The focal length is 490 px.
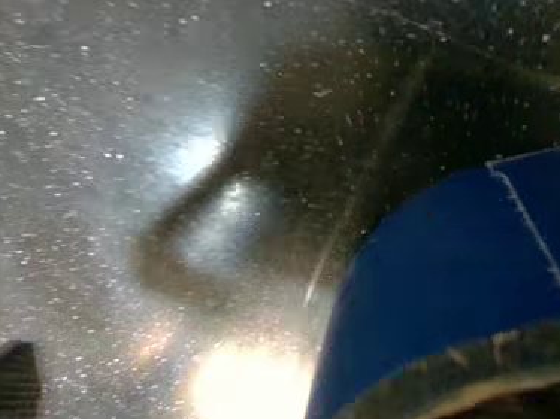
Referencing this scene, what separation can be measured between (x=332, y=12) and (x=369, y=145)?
0.030m

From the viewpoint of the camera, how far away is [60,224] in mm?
142

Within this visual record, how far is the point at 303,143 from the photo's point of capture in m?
0.115

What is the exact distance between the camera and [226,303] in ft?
0.442

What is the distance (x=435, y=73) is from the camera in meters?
0.103

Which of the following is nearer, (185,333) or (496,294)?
(496,294)

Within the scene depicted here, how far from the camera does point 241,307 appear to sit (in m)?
0.134

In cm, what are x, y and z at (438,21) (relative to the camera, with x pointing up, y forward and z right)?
(3.8, 10.0, 3.2)

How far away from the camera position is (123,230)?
0.137 meters

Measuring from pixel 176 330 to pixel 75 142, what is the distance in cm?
6.2

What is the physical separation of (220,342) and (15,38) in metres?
0.104

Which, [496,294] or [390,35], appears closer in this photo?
[496,294]

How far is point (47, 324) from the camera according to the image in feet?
0.515

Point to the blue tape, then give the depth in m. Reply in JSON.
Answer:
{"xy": [475, 284], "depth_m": 0.077}

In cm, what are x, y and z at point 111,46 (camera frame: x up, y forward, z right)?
(4.2, 12.1, -4.4)

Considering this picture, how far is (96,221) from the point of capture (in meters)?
0.138

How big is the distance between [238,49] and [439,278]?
6.8 cm

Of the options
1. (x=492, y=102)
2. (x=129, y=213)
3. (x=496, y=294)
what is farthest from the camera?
(x=129, y=213)
